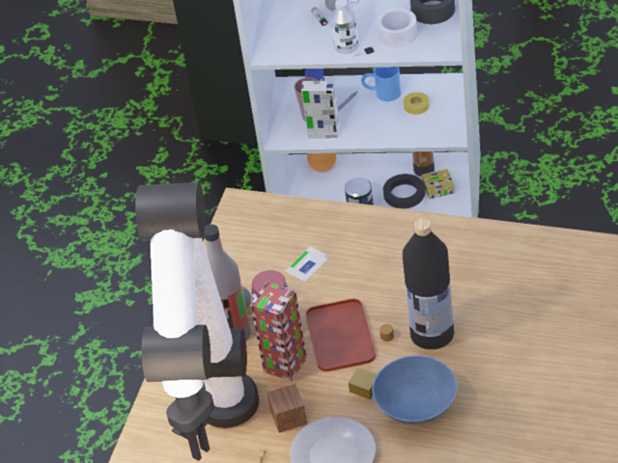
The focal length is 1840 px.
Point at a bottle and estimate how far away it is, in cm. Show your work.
Location: (428, 288)
Endpoints: (406, 286), (450, 282)
Size in pixels = √((450 - 406)² + (286 - 282)²) = 44 px
Physical size ≈ 8.5 cm
Distance from the camera = focal length × physical size / size in pixels = 1840 × 8.5 / 44 = 355.5 cm
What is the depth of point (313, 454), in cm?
349.1
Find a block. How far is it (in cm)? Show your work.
Location: (287, 408)
Endpoints: (280, 387), (293, 427)
Size in pixels = √((293 - 280)² + (427 - 387)²) = 42 px
Physical size ≈ 7.9 cm
Distance from the camera = focal length × physical size / size in pixels = 1840 × 7.9 / 42 = 346.1 cm
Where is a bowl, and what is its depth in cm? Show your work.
Location: (414, 389)
Endpoints: (388, 415), (441, 362)
Size in pixels = √((441 - 388)² + (415 - 362)²) = 75 px
Physical size ≈ 14.7 cm
Distance from the camera = focal length × physical size / size in pixels = 1840 × 14.7 / 75 = 360.6 cm
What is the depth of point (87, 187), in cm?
531.3
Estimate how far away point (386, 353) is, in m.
3.653
